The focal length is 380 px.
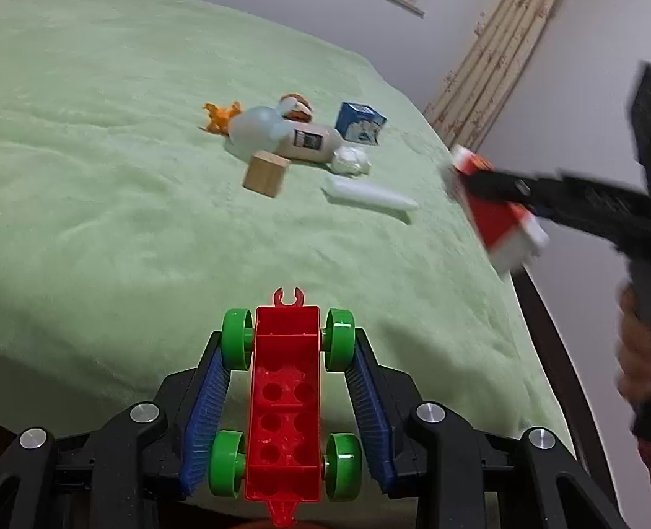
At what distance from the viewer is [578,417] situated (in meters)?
1.201

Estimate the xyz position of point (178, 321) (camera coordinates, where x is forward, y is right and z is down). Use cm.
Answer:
(22.6, -9.1, 3.6)

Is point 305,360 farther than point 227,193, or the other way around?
point 227,193

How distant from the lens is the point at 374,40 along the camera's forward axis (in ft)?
6.880

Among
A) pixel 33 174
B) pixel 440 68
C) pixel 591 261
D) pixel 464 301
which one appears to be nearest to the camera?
pixel 33 174

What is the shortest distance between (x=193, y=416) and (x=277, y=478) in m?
0.032

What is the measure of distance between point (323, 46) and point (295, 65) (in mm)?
589

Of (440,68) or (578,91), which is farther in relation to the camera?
(440,68)

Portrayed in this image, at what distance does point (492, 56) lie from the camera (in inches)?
79.29

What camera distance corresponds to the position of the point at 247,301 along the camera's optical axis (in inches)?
10.10

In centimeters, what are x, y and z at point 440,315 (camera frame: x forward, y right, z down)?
(34.1, 10.7, 4.7)

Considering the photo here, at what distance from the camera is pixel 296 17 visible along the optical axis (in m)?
1.992

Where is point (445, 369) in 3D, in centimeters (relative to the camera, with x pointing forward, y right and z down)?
(29.2, 9.8, 8.5)

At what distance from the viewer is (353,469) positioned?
87mm

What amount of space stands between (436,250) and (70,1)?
3.923ft

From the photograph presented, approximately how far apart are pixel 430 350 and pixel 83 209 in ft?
0.969

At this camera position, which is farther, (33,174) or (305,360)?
(33,174)

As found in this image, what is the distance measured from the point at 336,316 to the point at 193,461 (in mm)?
61

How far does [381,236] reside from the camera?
1.300ft

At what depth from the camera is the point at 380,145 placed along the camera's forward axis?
0.654 meters

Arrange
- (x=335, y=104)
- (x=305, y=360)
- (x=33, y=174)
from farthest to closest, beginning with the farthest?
(x=335, y=104)
(x=33, y=174)
(x=305, y=360)

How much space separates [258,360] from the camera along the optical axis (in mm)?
114

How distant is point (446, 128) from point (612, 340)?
5.594ft
